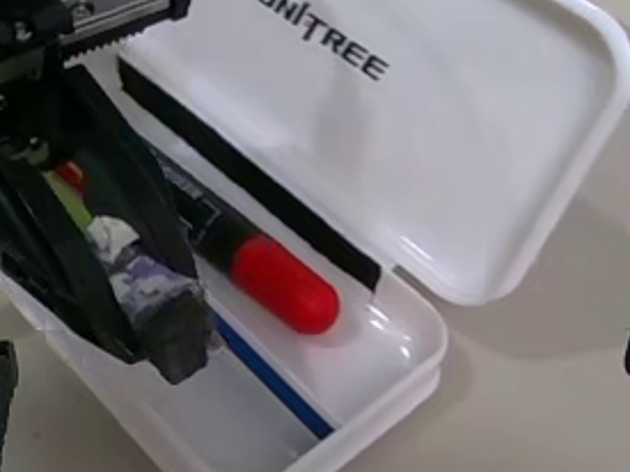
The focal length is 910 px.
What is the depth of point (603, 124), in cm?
21.1
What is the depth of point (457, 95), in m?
0.237
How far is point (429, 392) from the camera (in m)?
0.247
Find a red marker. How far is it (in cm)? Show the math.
Pixel: (227, 241)
Opposite edges: (218, 268), (253, 225)
Size in the image = √((253 - 218)² + (268 - 225)²) = 55 px
Real size ≈ 1.6 cm
Distance = focal length · real size / size in the image = 910 · 1.6 / 55 = 26.5 cm
